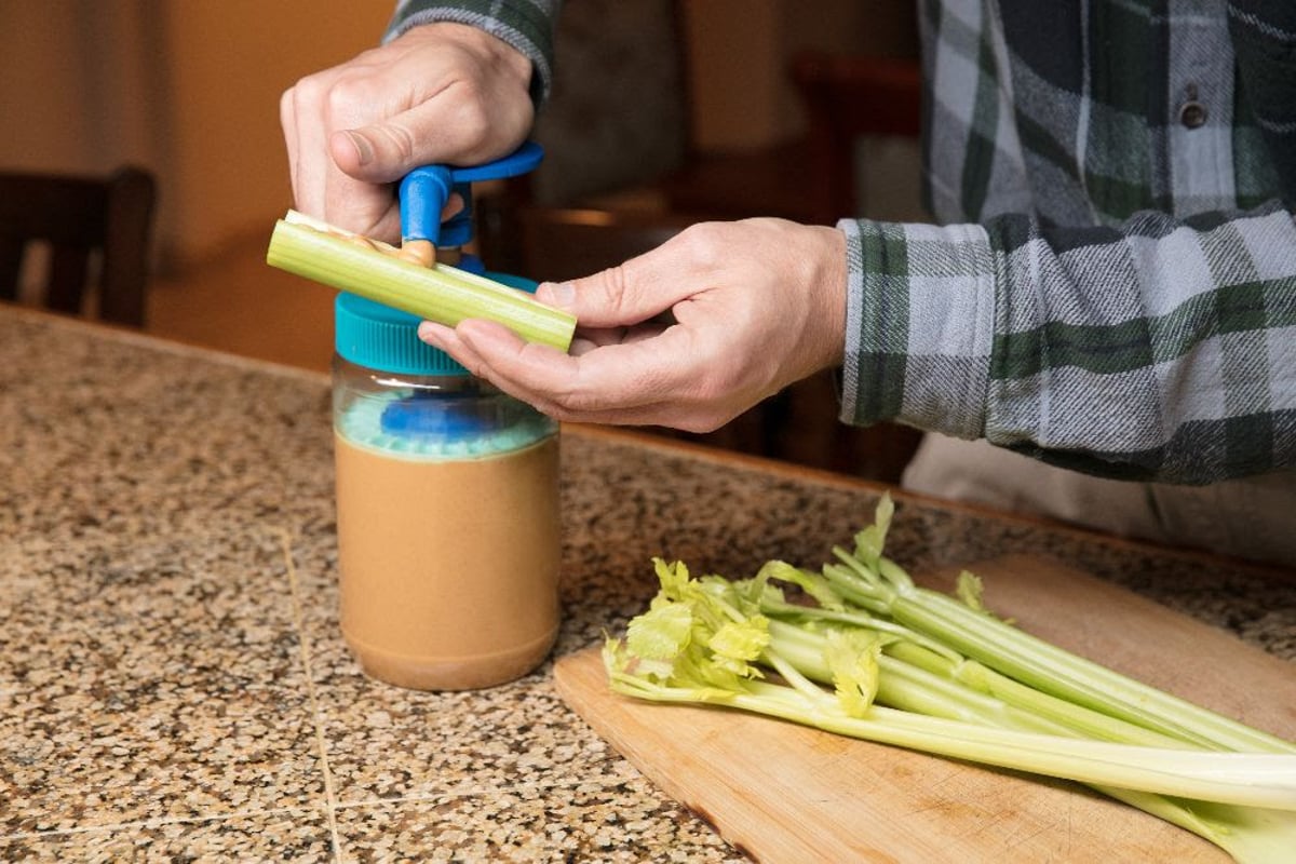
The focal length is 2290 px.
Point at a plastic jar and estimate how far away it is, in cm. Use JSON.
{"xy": [439, 511], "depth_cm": 98.5}
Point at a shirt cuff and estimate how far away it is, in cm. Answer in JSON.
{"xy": [918, 325], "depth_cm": 97.6}
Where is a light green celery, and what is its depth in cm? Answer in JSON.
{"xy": [410, 281], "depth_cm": 92.9}
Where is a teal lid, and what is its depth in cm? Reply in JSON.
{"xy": [395, 336], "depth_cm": 96.1}
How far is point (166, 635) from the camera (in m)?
1.103
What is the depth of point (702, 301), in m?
0.941
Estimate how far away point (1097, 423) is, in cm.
99.3
